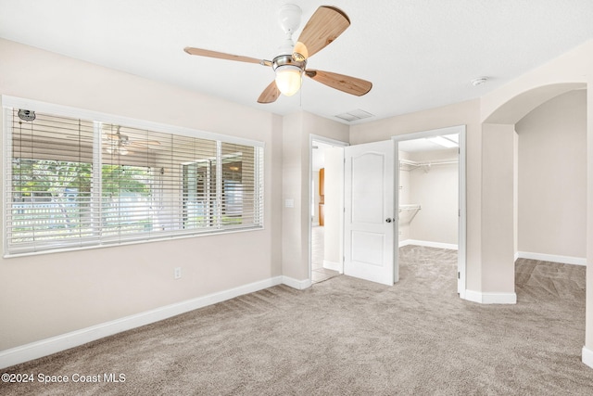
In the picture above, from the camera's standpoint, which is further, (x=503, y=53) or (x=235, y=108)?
(x=235, y=108)

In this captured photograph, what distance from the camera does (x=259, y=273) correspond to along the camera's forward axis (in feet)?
12.8

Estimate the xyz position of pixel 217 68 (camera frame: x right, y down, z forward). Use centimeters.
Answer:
(-75, -123, 263)

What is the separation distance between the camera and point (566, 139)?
5098 millimetres

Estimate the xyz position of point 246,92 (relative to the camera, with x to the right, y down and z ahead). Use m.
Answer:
(-0.58, -1.23, 3.23)

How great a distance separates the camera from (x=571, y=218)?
512 centimetres

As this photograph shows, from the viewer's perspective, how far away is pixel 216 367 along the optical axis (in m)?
2.13

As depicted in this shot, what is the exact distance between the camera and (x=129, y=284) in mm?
2758

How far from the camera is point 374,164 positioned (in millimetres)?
4223

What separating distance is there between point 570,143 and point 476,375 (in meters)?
5.28

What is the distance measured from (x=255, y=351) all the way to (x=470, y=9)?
2.97 metres

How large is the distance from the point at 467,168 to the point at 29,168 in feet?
14.8

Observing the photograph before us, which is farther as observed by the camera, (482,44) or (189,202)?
(189,202)

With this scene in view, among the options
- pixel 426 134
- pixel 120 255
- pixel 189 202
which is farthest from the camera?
pixel 426 134

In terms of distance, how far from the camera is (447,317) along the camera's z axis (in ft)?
9.82

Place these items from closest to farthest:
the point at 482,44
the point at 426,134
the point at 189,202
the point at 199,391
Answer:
the point at 199,391
the point at 482,44
the point at 189,202
the point at 426,134

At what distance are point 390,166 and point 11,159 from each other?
4.08m

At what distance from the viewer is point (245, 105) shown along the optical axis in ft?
12.1

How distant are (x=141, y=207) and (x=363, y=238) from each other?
310 cm

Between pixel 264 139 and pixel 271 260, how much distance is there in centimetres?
174

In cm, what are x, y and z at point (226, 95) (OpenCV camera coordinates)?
(-85, -123, 336)

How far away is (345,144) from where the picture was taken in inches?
181

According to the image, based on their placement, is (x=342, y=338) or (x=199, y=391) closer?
(x=199, y=391)
